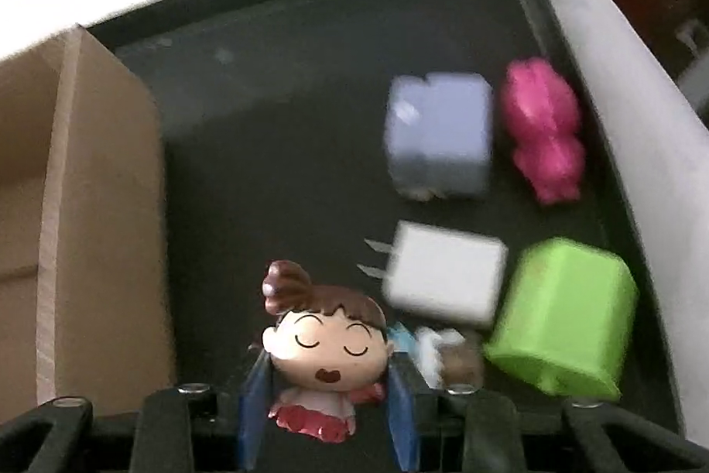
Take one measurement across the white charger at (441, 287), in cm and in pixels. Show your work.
Physical span ≈ 3.7 cm
Edges: (435, 319), (454, 230)
Span in the image = √((454 − 435)² + (319 − 230)²) = 91 px
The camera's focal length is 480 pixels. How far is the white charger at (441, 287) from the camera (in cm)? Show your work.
Distance = focal length × physical span ÷ span in the image = 480 × 3.7 ÷ 91 = 19.5 cm
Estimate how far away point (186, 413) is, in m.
0.09
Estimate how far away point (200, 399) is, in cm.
9.5
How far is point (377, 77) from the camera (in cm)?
23.7
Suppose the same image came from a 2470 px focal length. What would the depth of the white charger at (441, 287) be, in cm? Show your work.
Distance = focal length × physical span ÷ span in the image = 2470 × 3.7 ÷ 91 = 100.4 cm
